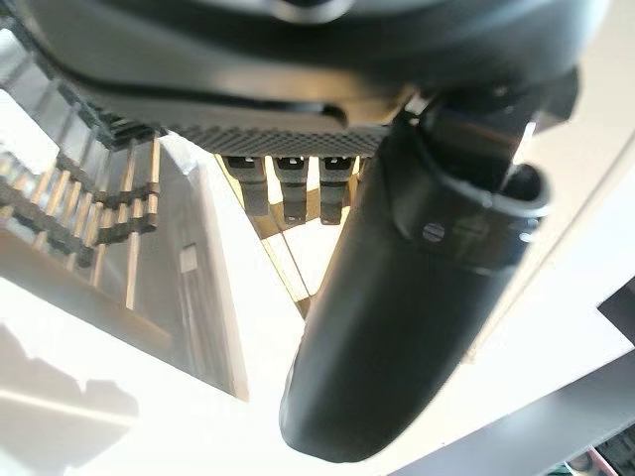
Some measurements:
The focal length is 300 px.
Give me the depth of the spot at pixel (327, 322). About 70 mm.
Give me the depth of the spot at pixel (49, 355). About 115 mm.
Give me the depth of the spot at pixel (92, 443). About 120 mm.
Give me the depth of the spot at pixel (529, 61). About 45 mm.
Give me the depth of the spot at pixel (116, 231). About 331 mm.
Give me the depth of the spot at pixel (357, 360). About 68 mm.
